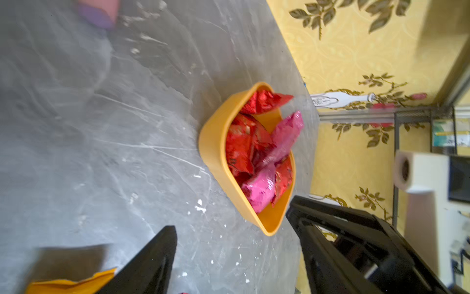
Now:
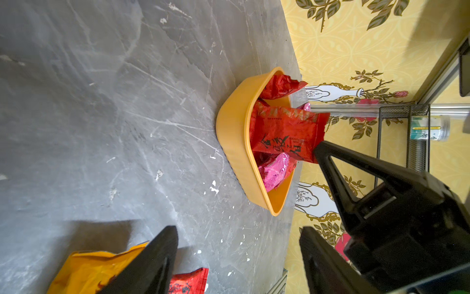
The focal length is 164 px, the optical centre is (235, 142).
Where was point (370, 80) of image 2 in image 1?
[381, 84]
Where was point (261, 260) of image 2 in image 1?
[264, 280]
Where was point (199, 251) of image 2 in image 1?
[184, 274]
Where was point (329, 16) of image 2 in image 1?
[325, 24]
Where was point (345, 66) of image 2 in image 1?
[350, 71]
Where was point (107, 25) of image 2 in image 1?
[74, 62]
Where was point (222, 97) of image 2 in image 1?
[205, 115]
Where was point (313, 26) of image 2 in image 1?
[310, 34]
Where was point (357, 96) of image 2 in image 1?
[368, 101]
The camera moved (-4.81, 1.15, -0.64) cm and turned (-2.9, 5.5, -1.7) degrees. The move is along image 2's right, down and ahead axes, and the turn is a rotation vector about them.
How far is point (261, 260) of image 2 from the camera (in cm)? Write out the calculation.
Same point in image 1: (264, 280)
Lens distortion: small, but non-square pixels can throw off triangulation
Estimated depth: about 45.5 cm
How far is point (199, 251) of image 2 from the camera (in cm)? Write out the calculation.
Same point in image 1: (184, 274)
Lens distortion: small, but non-square pixels can throw off triangulation
Estimated depth: about 24.4 cm
